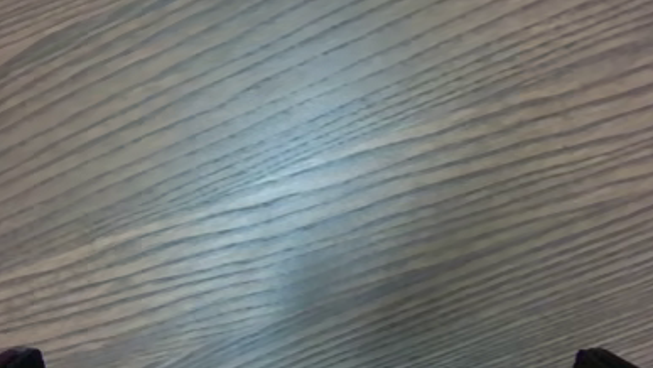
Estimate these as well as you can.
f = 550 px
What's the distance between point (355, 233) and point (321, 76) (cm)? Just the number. 8.6
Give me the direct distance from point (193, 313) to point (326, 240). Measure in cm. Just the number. 8.1
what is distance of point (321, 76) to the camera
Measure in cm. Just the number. 29.5
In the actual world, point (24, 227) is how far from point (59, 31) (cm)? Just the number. 11.2
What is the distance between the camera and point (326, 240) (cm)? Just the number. 29.0
